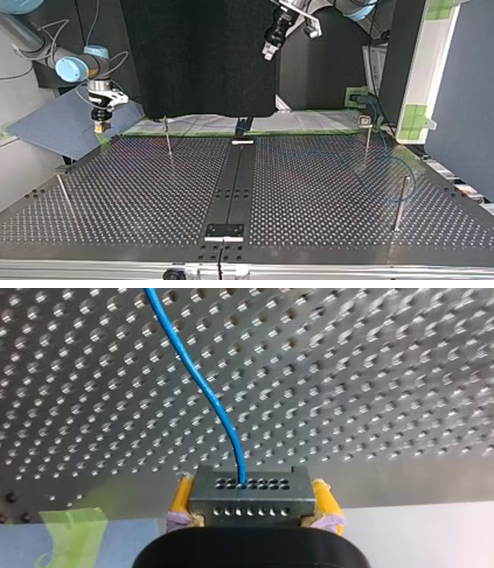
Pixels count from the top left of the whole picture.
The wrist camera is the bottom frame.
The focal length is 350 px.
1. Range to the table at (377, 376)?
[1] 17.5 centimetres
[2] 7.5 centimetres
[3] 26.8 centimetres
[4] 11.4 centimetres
[3]
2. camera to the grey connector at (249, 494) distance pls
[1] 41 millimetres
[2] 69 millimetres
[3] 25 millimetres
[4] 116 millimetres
[4]
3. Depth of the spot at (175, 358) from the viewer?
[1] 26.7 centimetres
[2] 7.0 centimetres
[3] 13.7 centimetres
[1]
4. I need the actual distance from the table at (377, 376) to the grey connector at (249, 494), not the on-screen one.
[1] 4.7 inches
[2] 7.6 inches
[2]
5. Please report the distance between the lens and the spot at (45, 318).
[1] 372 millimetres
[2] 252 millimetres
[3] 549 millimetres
[2]
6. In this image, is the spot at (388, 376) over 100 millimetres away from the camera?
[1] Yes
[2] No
[1]
